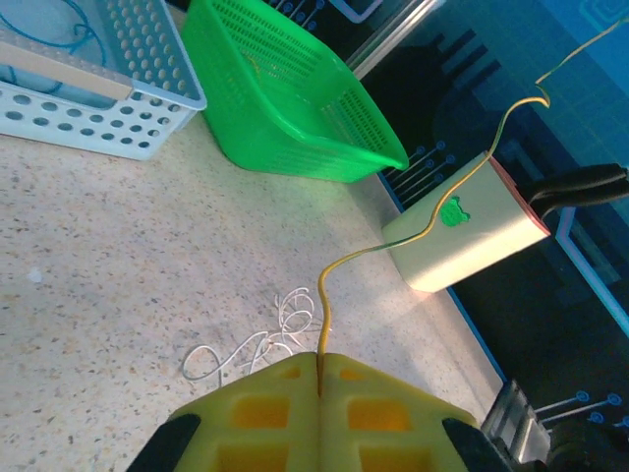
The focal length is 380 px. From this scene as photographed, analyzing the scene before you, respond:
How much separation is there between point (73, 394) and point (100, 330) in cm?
4.0

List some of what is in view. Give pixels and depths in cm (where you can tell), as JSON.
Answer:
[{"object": "cream box", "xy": [462, 231], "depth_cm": 54.9}, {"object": "yellow cable", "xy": [322, 295]}]

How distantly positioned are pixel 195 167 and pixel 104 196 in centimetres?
11.0

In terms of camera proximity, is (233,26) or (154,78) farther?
(233,26)

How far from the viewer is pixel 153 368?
0.243 m

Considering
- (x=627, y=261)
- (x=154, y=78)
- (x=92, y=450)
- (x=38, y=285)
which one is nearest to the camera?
(x=92, y=450)

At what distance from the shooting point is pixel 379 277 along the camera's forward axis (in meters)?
0.545

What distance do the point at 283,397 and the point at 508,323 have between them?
2.475 ft

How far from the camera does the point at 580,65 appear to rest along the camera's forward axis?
2.126 ft

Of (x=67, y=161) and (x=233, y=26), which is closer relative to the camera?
(x=67, y=161)

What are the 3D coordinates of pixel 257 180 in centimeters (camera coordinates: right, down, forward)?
(-6.7, -6.5, 45.6)

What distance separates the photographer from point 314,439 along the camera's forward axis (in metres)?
0.058

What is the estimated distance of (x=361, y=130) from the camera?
0.685m

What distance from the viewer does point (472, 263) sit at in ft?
1.878

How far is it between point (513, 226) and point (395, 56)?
0.515 metres

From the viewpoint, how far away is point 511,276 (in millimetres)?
711

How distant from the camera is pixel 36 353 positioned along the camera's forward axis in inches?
7.97

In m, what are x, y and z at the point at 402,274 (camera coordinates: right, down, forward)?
(0.139, 0.062, 0.603)
